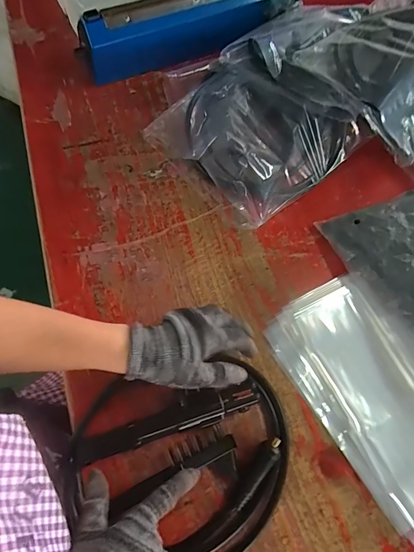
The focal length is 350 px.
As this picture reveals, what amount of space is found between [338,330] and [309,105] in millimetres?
344

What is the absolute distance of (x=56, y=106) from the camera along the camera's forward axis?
0.56 m

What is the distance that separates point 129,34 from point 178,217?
1.031 feet

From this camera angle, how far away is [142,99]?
1.963 ft

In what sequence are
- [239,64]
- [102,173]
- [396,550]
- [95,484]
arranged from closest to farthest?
[95,484] → [396,550] → [102,173] → [239,64]

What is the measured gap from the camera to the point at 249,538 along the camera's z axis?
14.33 inches

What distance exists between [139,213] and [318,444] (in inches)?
14.76

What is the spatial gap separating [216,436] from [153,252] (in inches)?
9.56

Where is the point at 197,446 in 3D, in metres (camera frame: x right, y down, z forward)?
(-0.010, 0.191, 0.397)

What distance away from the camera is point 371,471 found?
40.3cm

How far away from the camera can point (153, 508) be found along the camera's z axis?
0.31 meters

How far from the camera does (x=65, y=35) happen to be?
64.9 centimetres

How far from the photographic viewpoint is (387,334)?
0.47 meters

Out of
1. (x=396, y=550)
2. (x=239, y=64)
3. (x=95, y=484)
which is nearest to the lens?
(x=95, y=484)

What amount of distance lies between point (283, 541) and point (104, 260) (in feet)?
1.25

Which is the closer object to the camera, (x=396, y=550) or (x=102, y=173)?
(x=396, y=550)

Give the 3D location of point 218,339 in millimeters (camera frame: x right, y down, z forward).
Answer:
(12, 64, 354)

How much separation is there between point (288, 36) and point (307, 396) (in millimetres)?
541

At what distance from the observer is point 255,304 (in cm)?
46.6

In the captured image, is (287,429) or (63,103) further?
(63,103)

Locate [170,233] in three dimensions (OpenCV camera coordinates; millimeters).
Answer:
(-52, -60, 498)

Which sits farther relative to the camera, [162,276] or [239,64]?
[239,64]

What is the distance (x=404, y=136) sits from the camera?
0.49m
